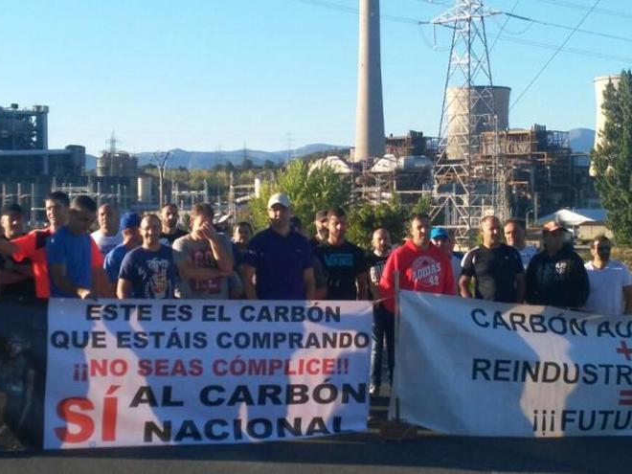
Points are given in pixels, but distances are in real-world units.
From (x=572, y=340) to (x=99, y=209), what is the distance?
4.87 meters

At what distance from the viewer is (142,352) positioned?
305 inches

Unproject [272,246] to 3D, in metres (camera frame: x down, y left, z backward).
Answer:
(0.08, 0.37, -9.02)

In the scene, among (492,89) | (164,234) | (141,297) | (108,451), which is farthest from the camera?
(492,89)

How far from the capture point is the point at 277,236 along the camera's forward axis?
357 inches

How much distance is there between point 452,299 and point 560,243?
2.22 metres

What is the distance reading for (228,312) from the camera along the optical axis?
26.0 ft

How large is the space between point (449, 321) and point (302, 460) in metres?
1.63

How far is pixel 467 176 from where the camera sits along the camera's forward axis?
237 ft

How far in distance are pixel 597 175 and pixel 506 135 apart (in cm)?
1611

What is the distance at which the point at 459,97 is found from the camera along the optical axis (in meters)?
74.2

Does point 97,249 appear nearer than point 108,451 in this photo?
No

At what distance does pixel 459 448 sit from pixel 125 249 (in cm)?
405

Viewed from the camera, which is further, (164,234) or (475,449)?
(164,234)

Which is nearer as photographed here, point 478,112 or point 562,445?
point 562,445

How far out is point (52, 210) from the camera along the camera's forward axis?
911cm

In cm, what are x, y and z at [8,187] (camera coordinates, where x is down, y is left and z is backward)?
(-332, 2051, -7072)

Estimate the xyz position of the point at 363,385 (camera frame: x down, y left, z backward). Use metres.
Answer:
(1.14, -0.36, -8.10)

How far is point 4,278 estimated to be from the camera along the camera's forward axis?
960 cm

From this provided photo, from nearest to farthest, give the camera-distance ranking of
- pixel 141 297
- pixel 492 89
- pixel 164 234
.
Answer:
pixel 141 297, pixel 164 234, pixel 492 89

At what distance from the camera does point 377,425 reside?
28.2 ft

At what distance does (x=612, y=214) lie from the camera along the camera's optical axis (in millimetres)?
57088

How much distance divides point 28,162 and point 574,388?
238 feet
